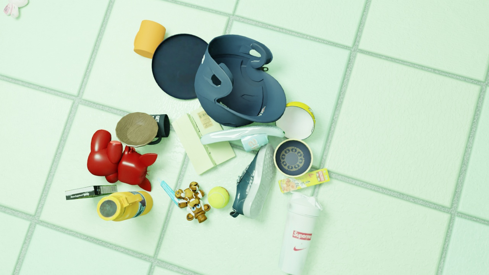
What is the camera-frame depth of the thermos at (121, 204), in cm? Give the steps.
Edges: (96, 210), (152, 199)
True size across the view ≈ 15.6 cm
Size in the image = √((152 − 96)² + (210 − 199)²) = 57 px
Focal length ≈ 350 px
Depth = focal length × true size ÷ size in the image = 350 × 15.6 ÷ 57 = 95.8 cm
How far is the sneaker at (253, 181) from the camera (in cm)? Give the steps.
Edges: (269, 143), (242, 214)
True size across the view ≈ 22.4 cm
Size in the image = √((269 − 242)² + (214 − 143)²) = 76 px
Depth = focal length × true size ÷ size in the image = 350 × 22.4 ÷ 76 = 103.2 cm
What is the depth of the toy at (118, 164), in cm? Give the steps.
Edges: (87, 158), (151, 188)
True size across the view ≈ 20.9 cm
Size in the image = √((151 − 87)² + (188 − 158)²) = 71 px
Depth = focal length × true size ÷ size in the image = 350 × 20.9 ÷ 71 = 103.0 cm
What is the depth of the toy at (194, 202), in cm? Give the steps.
Edges: (180, 188), (199, 222)
True size across the view ≈ 11.6 cm
Size in the image = √((199 − 180)² + (222 − 188)²) = 39 px
Depth = focal length × true size ÷ size in the image = 350 × 11.6 ÷ 39 = 104.1 cm
